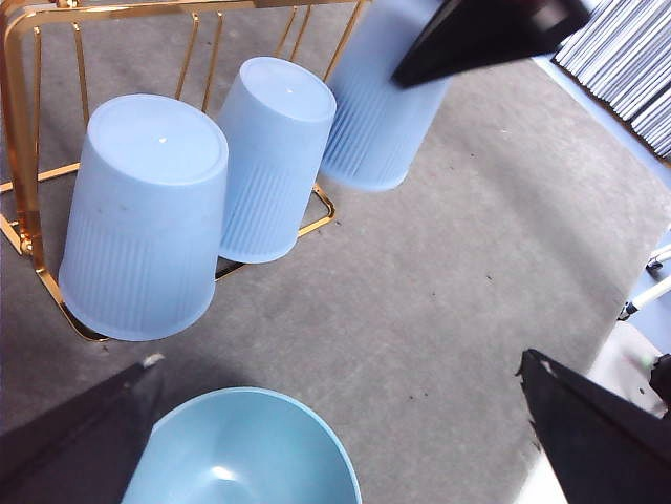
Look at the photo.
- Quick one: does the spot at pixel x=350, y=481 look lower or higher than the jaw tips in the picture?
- The spot at pixel x=350, y=481 is lower in the picture.
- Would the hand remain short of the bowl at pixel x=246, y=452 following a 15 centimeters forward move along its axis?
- No
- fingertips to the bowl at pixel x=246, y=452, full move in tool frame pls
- In the end effector's frame, the offset from the fingertips to the bowl at pixel x=246, y=452 is 5.7 centimeters to the left, 13.4 centimeters down and 11.4 centimeters forward.
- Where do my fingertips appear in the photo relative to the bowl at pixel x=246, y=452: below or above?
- In the photo, the fingertips are above the bowl at pixel x=246, y=452.
